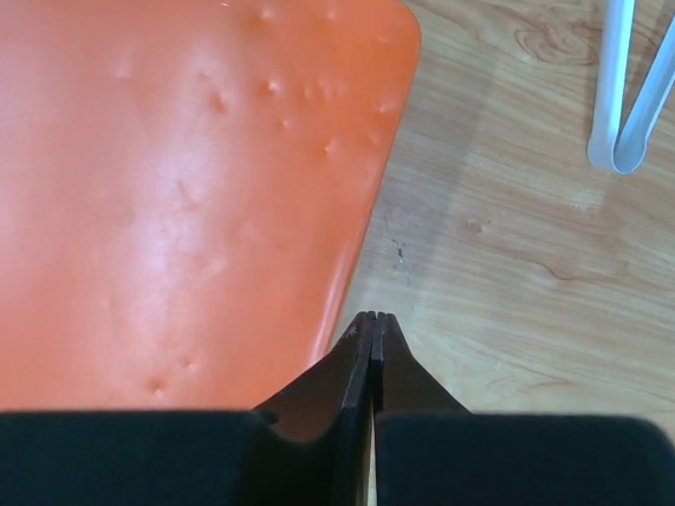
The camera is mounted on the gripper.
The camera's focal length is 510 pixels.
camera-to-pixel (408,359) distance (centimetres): 10.4
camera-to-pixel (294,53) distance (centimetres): 18.1
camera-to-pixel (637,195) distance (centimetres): 26.7
